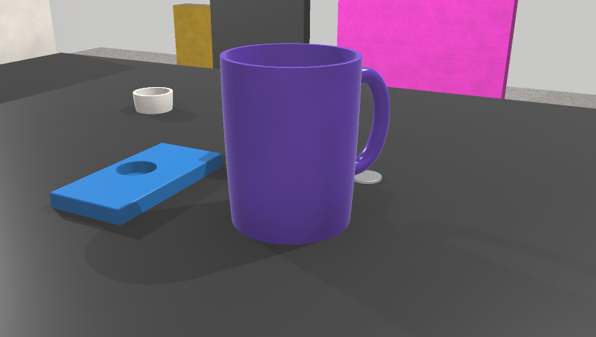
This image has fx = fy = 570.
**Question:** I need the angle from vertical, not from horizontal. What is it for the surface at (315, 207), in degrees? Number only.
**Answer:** 3

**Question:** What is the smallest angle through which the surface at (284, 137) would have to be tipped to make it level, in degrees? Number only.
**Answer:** 89

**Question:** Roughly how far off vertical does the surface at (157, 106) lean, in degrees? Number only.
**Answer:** 6

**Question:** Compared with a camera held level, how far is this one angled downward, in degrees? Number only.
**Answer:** 21

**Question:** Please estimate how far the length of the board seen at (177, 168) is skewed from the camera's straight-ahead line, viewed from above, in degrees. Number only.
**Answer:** 26

